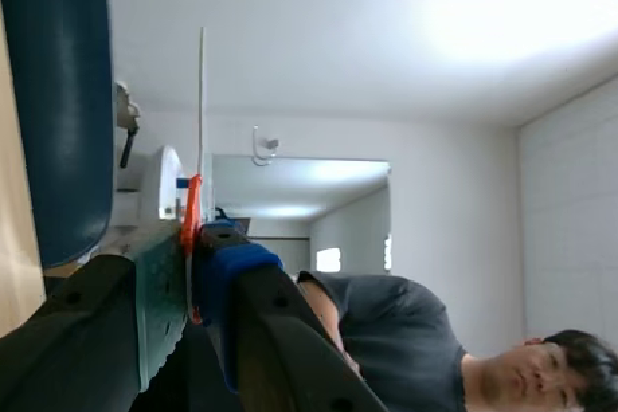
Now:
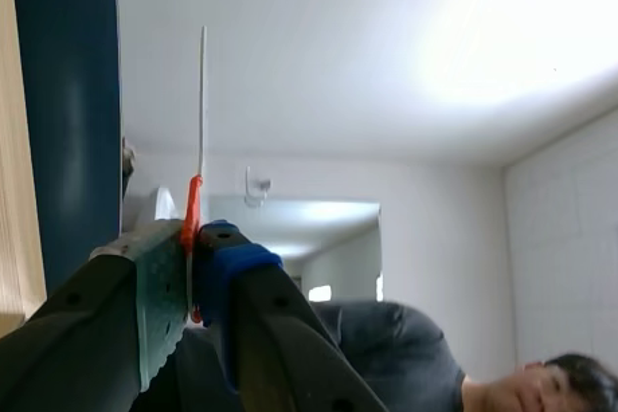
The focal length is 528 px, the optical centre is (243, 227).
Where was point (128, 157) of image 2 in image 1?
[132, 116]
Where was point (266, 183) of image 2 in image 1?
[274, 142]
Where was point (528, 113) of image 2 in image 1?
[546, 69]
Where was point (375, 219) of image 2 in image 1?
[385, 179]
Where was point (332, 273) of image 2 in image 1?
[341, 233]
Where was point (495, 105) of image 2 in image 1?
[511, 60]
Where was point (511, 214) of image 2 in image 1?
[524, 174]
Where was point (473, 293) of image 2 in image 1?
[482, 254]
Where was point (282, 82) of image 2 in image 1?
[290, 36]
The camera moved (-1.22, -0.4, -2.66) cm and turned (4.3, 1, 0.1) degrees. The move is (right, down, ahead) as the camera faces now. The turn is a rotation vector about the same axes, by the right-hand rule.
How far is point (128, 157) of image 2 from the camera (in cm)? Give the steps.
In image 1: (132, 116)
Lens distortion: small
With the camera's turn undone = (132, 116) rotated by (-4.3, -1, -0.1) degrees = (124, 157)
Shift in x = 124 - 128 = -4 px, too small to triangulate
Depth ~ 248.0 cm
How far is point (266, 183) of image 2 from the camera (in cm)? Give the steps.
In image 1: (274, 142)
Lens distortion: small
With the camera's turn undone = (274, 142) rotated by (-4.3, -1, -0.1) degrees = (264, 182)
Shift in x = 264 - 266 = -2 px, too small to triangulate
Depth ~ 277.9 cm
